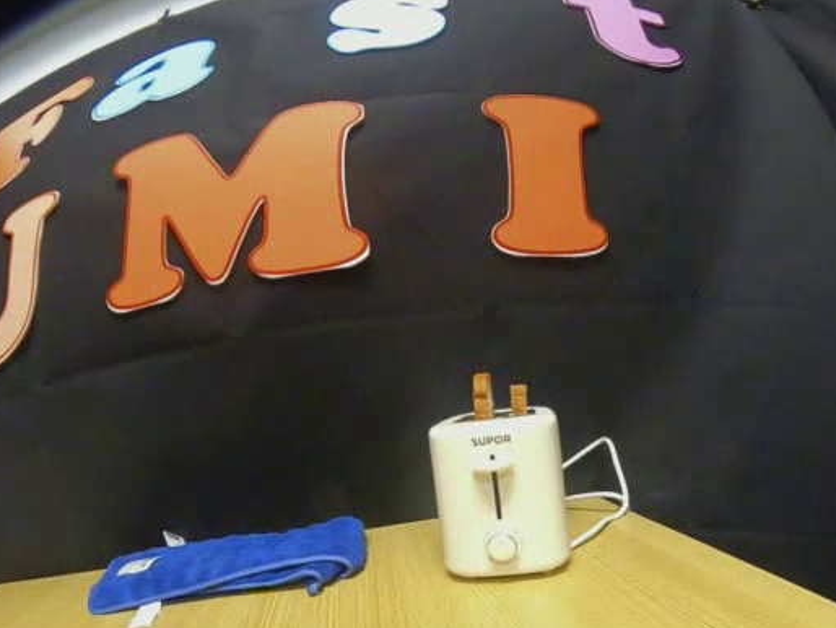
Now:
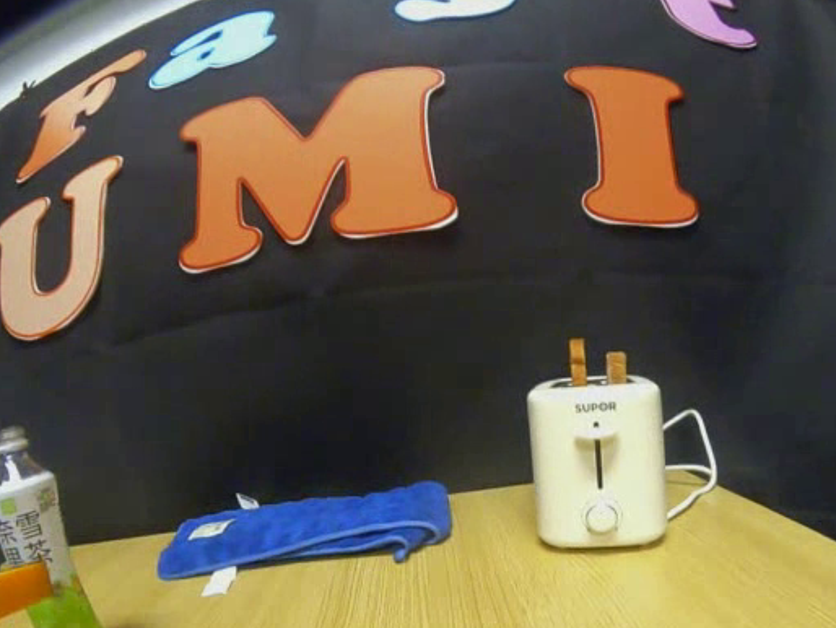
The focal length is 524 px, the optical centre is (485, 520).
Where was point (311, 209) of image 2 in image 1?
[230, 249]
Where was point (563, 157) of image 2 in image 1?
[476, 189]
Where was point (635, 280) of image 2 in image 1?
[543, 312]
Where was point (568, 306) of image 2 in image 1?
[478, 339]
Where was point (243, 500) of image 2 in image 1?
[169, 537]
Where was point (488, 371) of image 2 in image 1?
[400, 407]
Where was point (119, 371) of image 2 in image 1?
[52, 409]
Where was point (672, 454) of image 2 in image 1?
[581, 482]
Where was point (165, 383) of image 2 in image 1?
[94, 421]
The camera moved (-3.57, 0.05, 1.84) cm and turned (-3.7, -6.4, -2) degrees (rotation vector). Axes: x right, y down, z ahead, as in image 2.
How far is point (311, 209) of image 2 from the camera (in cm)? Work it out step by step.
Same point in image 1: (230, 249)
Lens distortion: too large to triangulate
Depth ≈ 55.4 cm
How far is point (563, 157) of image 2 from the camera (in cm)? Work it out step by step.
Same point in image 1: (476, 189)
Lens distortion: too large to triangulate
Depth ≈ 54.5 cm
